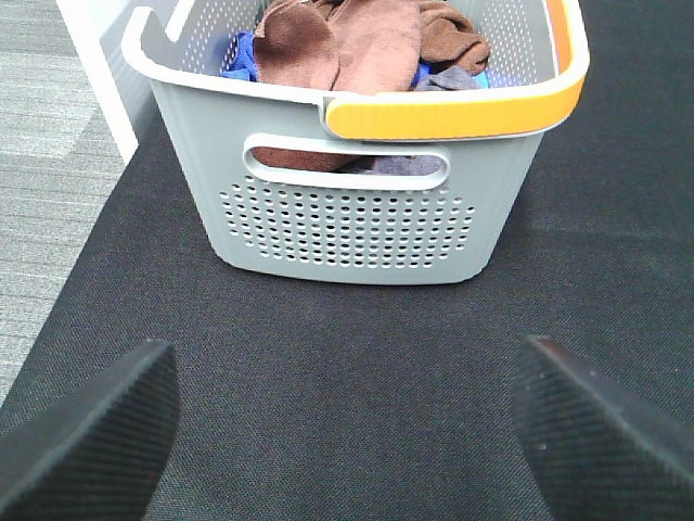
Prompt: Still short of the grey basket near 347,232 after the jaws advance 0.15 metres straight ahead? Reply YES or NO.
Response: YES

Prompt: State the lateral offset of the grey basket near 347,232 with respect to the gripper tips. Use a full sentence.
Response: Seen from the wrist camera, the grey basket near 347,232 is offset from the fingertips by 0.005 metres to the right.

